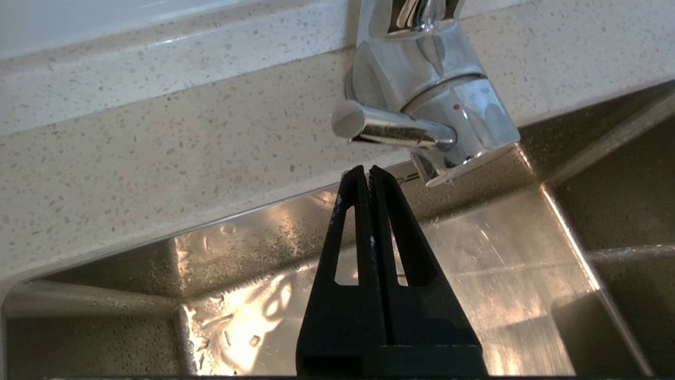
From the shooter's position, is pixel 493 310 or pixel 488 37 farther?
pixel 493 310

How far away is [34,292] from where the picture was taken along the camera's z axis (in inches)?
8.50

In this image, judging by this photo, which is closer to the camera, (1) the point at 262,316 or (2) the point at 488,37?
(2) the point at 488,37

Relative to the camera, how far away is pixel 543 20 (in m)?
0.288

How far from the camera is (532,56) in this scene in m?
0.277

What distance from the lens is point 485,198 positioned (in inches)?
17.46

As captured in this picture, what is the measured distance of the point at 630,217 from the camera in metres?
0.351

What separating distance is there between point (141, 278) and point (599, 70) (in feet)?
1.350

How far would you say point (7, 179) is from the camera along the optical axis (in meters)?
0.228

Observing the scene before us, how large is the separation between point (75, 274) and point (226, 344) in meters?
0.211

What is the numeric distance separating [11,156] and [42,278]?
0.086m

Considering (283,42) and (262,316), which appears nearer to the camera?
(283,42)

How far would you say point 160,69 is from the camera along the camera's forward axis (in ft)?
0.720

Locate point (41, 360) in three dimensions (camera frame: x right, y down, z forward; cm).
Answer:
(-19.0, 10.7, 21.8)

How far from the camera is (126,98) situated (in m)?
0.230

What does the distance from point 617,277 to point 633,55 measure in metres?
0.254

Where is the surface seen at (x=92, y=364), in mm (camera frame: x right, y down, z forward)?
(-185, 128, 256)
